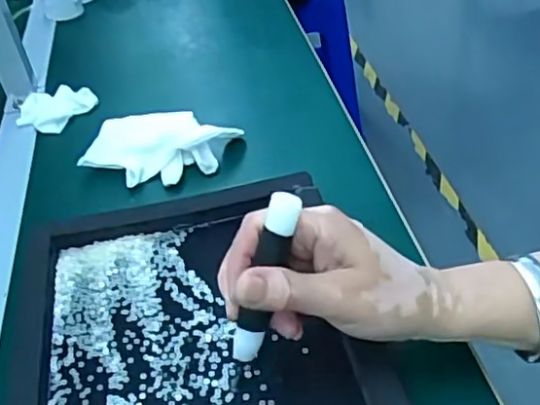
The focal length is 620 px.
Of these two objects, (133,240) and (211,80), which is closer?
(133,240)

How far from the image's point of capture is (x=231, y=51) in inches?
27.93

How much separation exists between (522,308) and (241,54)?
0.461 meters

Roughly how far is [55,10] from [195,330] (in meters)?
0.596

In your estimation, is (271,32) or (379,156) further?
(379,156)

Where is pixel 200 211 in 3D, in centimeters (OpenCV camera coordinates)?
(-5.2, 0.7, 46.1)

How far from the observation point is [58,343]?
1.304 feet

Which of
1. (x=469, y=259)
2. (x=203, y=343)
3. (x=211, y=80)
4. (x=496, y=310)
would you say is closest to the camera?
(x=496, y=310)

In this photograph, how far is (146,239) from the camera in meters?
0.460

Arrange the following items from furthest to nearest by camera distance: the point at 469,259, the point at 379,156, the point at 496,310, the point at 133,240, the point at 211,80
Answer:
1. the point at 379,156
2. the point at 469,259
3. the point at 211,80
4. the point at 133,240
5. the point at 496,310

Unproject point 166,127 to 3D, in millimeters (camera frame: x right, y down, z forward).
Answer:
(-92, -67, 546)

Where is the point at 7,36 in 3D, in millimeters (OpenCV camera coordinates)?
(-283, -179, 661)

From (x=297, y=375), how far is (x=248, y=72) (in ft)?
1.305

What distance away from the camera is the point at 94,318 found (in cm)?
40.9

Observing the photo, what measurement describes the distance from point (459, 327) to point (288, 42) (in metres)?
0.463

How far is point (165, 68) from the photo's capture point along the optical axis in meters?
0.703

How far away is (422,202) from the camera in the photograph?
1.570 m

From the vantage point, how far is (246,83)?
0.657 metres

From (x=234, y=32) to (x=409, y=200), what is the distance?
0.938m

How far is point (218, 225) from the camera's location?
1.532ft

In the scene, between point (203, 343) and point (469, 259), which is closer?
point (203, 343)

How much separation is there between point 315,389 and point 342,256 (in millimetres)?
87

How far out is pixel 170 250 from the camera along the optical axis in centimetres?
45.3
